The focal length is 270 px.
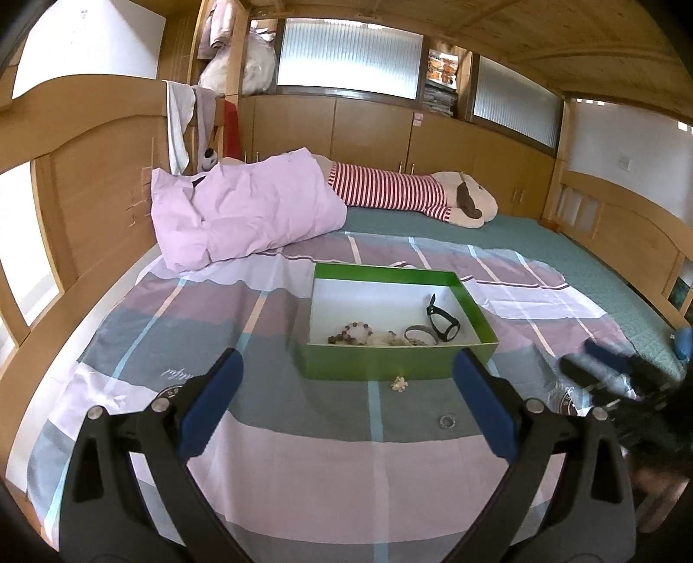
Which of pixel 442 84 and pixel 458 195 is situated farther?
pixel 442 84

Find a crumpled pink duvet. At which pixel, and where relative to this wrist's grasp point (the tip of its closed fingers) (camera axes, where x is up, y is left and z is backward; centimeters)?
(243, 212), offset (18.5, 24.9, -46.6)

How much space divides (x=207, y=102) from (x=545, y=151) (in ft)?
6.092

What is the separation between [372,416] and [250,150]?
1.234 meters

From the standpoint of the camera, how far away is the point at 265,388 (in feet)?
1.038

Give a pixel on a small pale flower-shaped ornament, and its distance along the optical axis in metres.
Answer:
(399,383), 0.338 metres

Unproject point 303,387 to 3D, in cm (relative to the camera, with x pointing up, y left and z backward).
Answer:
(-14.8, 5.7, -32.8)

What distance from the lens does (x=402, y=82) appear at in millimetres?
1074

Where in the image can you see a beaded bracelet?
[352,334]

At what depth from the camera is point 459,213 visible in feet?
3.321

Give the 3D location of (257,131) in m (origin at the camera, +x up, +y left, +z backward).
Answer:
(0.680, 0.423, -1.078)

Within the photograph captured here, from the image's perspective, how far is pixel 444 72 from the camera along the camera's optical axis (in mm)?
1182

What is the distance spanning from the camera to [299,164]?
29.91 inches

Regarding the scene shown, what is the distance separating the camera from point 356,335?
42.3 cm

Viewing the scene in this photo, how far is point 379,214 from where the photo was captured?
1.012m

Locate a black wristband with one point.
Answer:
[442,323]

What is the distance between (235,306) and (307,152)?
595 millimetres

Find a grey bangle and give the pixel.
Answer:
(419, 334)

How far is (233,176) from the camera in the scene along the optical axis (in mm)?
618

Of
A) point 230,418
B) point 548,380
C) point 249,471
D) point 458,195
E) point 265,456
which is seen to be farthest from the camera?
point 458,195

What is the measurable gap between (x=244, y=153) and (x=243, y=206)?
714mm

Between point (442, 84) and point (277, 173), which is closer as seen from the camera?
point (277, 173)

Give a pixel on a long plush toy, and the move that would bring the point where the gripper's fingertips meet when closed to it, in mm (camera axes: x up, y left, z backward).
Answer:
(416, 195), offset (370, -294, -932)
